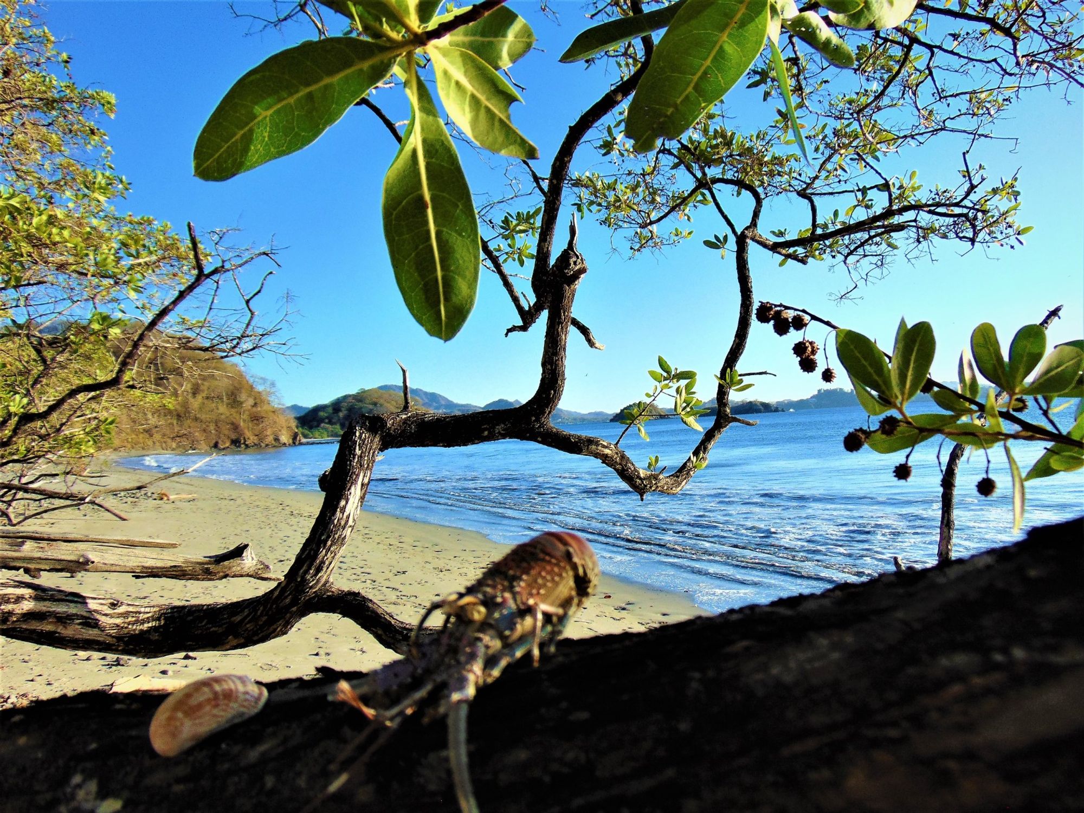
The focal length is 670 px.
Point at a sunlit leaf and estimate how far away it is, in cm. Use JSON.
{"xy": [430, 221], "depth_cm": 22.8}
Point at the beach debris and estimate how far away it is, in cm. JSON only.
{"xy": [204, 711], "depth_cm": 20.1}
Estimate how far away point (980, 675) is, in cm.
17.4
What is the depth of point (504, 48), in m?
0.239
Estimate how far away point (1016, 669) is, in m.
0.173
